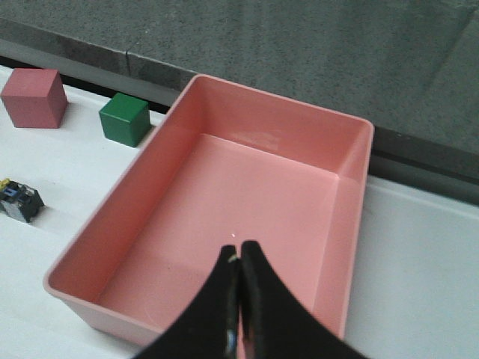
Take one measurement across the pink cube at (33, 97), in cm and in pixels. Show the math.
True size: about 8.1 cm
Opposite edges: (32, 127), (34, 69)
Size in the image = sqrt((34 - 32)^2 + (127 - 69)^2) = 58 px
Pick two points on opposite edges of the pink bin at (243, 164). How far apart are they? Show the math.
True size: about 24.4 cm
Opposite edges: (105, 200), (356, 236)
Size in the image = sqrt((356 - 105)^2 + (236 - 200)^2) = 254 px
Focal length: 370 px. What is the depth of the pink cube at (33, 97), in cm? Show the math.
Depth = focal length * true size / size in the image = 370 * 8.1 / 58 = 51.7 cm
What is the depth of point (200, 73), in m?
0.50
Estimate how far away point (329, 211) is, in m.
0.49
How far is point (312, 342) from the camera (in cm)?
6.4
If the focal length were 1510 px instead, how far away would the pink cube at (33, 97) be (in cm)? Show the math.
Depth = focal length * true size / size in the image = 1510 * 8.1 / 58 = 210.9 cm
